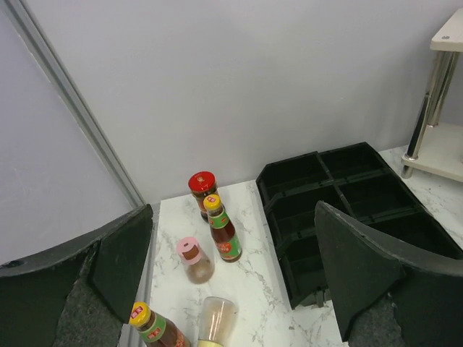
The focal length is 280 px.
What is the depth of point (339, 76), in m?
0.68
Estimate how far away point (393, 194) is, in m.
0.70
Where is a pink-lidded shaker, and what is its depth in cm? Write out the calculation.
Position in the image: (194, 259)
Edge pixels: (184, 266), (204, 253)
Span in pixels = √((204 - 184)² + (266 - 253)²) = 24 px
Physical span ≈ 4.9 cm
Distance = focal length · physical span / span in pixels = 280 · 4.9 / 24 = 57.2 cm
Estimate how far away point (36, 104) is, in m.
0.51
